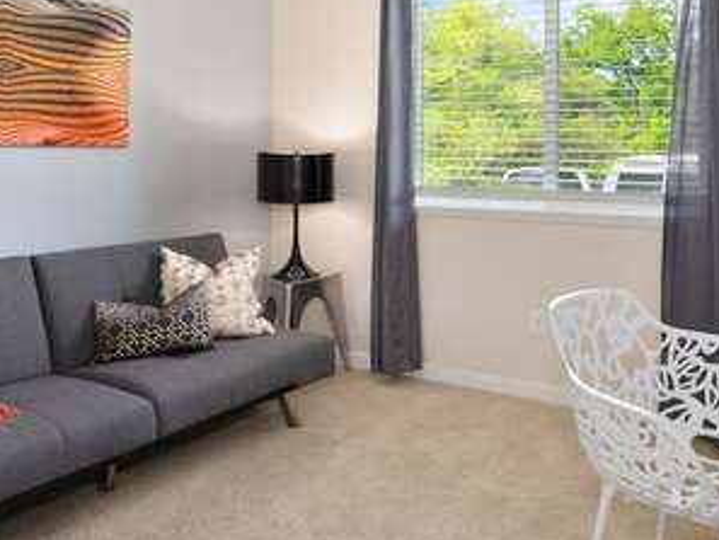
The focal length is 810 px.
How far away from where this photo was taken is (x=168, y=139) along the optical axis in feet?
13.3

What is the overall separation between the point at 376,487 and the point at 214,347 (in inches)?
36.7

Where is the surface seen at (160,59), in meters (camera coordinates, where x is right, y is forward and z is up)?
(-0.96, 3.99, 1.03)

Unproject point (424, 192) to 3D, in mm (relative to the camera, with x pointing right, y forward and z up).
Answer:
(354, 4323, 416)

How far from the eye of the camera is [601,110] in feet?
12.2

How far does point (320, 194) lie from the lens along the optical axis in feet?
13.9

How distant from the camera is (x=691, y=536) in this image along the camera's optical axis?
2.56 meters

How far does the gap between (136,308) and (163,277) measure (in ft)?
0.78

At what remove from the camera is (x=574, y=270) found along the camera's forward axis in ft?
12.5

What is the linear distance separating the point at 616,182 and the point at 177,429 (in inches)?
86.9

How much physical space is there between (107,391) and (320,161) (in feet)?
5.84

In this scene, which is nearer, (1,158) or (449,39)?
(1,158)

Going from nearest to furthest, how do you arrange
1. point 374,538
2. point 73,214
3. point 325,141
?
1. point 374,538
2. point 73,214
3. point 325,141

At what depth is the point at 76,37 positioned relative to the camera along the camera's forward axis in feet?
11.6

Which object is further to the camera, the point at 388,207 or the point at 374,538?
the point at 388,207

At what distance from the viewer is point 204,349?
11.1ft

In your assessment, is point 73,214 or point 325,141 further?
point 325,141

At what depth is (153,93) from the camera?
3973 mm

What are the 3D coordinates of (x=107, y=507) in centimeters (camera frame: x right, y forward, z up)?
(-85, 286, -81)

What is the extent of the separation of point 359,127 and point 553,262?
1.32 meters

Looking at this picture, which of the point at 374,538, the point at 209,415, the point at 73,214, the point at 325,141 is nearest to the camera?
the point at 374,538

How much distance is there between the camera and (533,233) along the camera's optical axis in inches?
154

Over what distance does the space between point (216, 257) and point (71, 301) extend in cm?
83
